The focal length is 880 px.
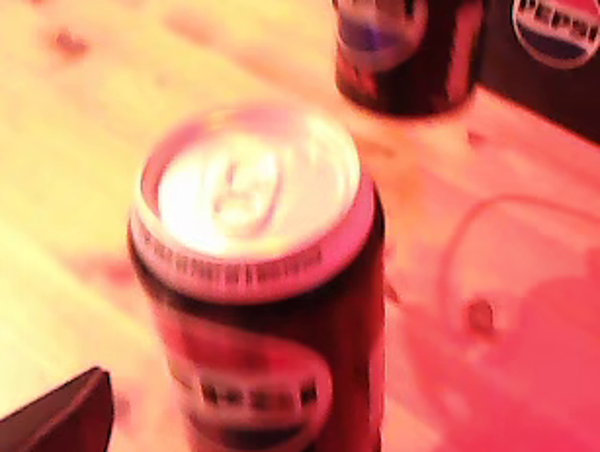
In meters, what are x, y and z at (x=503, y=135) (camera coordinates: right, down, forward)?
(0.129, -0.057, 0.552)

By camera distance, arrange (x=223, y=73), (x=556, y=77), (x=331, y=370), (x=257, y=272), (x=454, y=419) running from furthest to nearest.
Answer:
(x=223, y=73), (x=556, y=77), (x=454, y=419), (x=331, y=370), (x=257, y=272)

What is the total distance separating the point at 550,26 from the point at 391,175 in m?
0.13

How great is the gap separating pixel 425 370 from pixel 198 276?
10.32 inches

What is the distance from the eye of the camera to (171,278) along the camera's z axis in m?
0.20

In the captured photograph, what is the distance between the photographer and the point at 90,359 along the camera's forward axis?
458 mm

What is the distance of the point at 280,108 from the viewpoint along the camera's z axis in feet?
0.75

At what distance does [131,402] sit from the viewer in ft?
1.44

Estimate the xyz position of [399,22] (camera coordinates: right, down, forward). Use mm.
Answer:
(40, -81, 349)

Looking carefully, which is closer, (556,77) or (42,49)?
(556,77)

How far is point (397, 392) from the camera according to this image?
43.3 cm

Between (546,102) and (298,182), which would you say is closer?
(298,182)

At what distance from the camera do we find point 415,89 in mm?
371

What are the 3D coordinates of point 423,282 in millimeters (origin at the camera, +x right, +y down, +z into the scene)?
(67, 31, 478)

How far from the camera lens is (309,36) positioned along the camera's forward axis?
2.082 feet

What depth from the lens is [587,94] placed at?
20.53 inches

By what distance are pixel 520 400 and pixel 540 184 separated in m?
0.15

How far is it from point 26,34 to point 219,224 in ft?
1.65

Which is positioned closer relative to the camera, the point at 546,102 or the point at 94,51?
the point at 546,102

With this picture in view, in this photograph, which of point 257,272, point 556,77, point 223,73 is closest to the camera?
point 257,272

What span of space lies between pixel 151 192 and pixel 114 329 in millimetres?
272

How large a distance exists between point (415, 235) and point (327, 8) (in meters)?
0.23

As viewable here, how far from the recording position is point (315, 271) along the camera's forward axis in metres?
0.20
